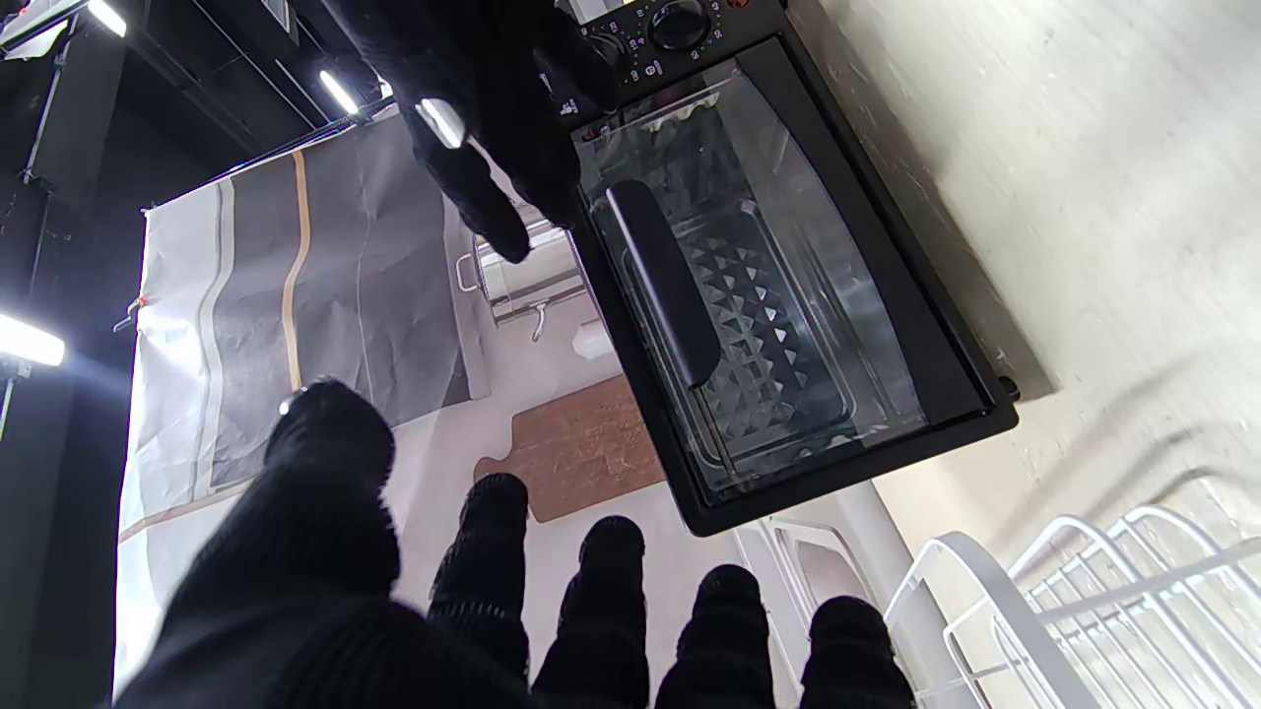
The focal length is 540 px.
Query: Quick check: the door handle wider than 1cm?
(A) No
(B) Yes
Result: (B) Yes
Query: Could you tell me how long the door handle is in the real world?
(A) 12.8cm
(B) 37.5cm
(C) 21.9cm
Result: (A) 12.8cm
